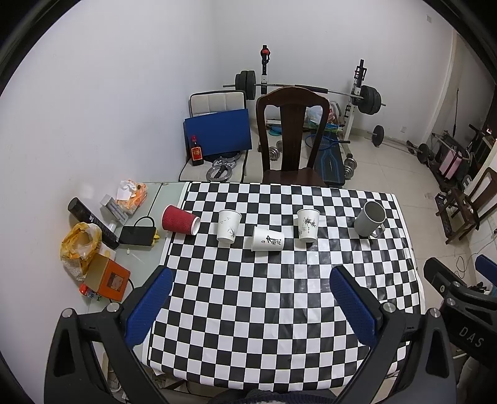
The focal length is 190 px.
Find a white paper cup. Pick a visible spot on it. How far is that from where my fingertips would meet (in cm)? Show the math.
Where the fingertips would meet: pixel (249, 260), depth ~ 13.1 cm
White paper cup: pixel (228, 226), depth ~ 53.5 cm
Ahead = object depth - fingertip depth = 53.5 - 13.1 = 40.4 cm
Right of the fingertips ~ -6.0 cm
Down from the fingertips ~ 0.9 cm
Straight-line distance = sqrt(ahead**2 + right**2 + down**2) = sqrt(40.4**2 + (-6.0)**2 + 0.9**2) = 40.9 cm
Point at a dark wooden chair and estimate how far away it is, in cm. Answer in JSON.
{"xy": [292, 136], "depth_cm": 100.8}
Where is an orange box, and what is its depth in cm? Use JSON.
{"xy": [107, 276], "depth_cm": 40.1}
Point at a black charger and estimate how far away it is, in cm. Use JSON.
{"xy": [136, 235], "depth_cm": 56.7}
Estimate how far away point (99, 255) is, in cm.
42.1
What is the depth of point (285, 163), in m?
1.129
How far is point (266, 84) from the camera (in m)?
1.517
